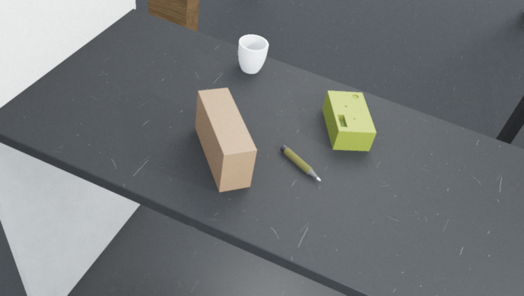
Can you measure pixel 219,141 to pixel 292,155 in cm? 19.7 centimeters
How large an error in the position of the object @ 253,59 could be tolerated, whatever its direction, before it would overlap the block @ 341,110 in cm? 18.5 centimeters
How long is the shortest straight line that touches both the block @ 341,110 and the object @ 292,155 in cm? 9.0 centimeters
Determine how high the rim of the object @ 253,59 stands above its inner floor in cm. 7.1 centimeters
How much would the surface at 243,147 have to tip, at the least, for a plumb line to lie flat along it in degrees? 90°
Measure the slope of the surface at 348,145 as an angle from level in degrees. 90°
